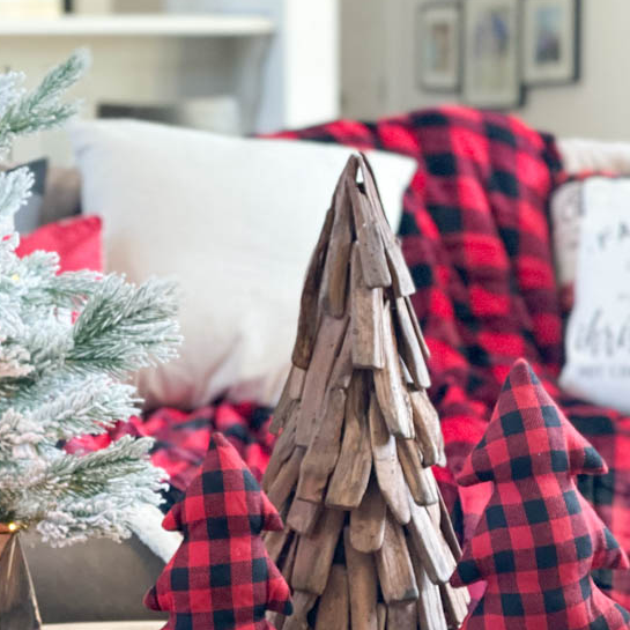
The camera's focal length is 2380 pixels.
Guess how far the white throw pillow at (219, 241) is from the lens. Use m.
Answer:
3.29 meters.
Which is the more distant of the surface at (502, 169) and the surface at (132, 486)?
Answer:
The surface at (502, 169).
Next: the surface at (422, 444) or the surface at (543, 275), which is closer to the camera?
Answer:
The surface at (422, 444).
